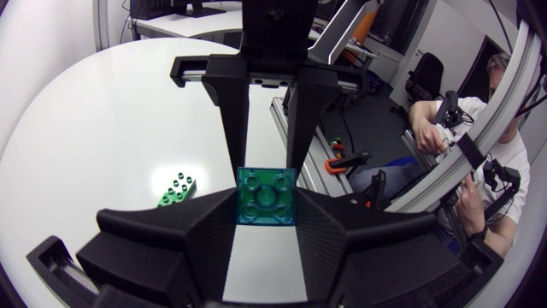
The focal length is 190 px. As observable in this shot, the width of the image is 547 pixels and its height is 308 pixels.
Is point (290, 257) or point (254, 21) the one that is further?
point (290, 257)

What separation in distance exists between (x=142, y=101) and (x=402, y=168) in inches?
35.01

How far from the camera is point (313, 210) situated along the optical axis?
6.8cm

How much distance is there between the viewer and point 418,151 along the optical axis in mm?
498

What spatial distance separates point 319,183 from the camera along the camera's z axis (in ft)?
1.029

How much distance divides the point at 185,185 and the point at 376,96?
2.865 m

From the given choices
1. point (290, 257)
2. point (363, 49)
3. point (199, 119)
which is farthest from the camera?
point (363, 49)

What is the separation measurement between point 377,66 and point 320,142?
3.024m

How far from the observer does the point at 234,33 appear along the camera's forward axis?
1.007 metres

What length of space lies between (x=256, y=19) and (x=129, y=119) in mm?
387

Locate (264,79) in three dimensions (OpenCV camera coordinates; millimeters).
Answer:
(0, -45, 144)

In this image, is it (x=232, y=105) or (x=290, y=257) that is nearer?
(x=232, y=105)

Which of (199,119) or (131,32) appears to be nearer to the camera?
(199,119)

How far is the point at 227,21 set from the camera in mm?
1023

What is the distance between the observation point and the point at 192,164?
1.070 ft

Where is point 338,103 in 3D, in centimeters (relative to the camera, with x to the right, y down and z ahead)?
(79.0, -38.2, 193.1)

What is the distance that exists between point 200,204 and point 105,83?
59.9 cm

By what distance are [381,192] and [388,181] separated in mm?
355

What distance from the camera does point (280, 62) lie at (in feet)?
0.428

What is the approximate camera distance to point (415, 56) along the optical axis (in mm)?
2011

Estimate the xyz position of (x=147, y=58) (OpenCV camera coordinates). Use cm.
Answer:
(-40.7, -28.0, 54.6)

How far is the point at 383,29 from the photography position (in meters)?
2.282

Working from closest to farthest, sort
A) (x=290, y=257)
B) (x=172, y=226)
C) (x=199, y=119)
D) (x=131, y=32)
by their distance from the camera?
(x=172, y=226)
(x=290, y=257)
(x=199, y=119)
(x=131, y=32)
